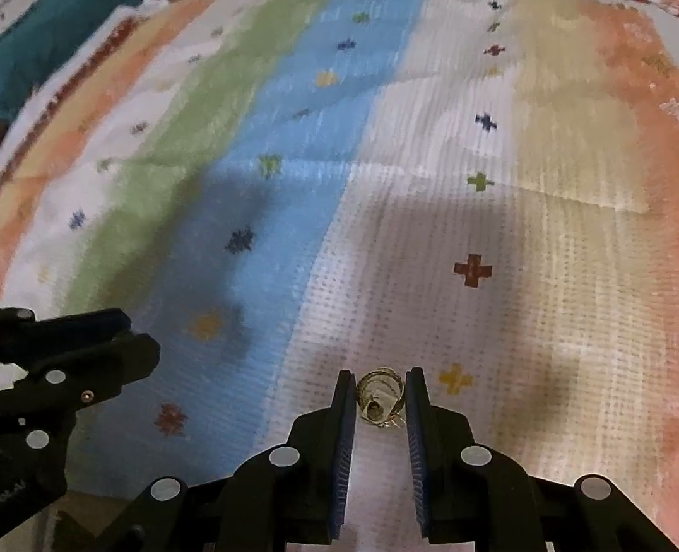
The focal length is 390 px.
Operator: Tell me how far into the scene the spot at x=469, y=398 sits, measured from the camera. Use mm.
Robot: 166 mm
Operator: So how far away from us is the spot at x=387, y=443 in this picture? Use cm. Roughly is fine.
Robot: 16 cm
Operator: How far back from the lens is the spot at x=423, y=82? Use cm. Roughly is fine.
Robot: 27 cm
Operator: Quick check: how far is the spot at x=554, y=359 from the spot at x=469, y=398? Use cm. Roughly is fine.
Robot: 5 cm
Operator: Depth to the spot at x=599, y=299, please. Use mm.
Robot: 172 mm
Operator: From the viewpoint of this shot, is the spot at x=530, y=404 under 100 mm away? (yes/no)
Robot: no
